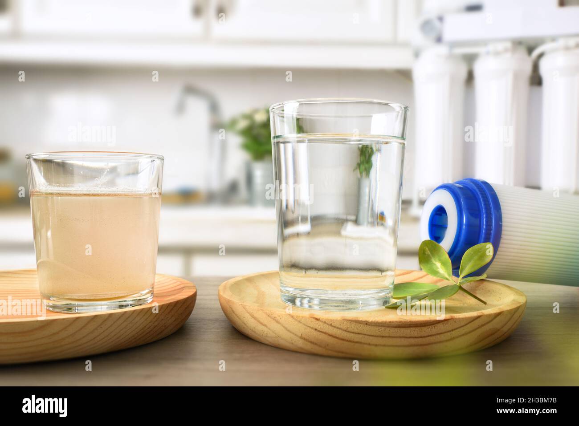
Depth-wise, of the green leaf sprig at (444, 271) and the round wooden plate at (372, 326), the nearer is the round wooden plate.
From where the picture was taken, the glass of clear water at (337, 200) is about 45.8cm away.
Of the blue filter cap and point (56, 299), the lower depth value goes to point (56, 299).
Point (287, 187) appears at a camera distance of 47.1cm.
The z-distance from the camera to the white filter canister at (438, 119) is 115.6cm.
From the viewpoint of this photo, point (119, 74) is 156.4cm away.
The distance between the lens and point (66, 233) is 44.1cm.
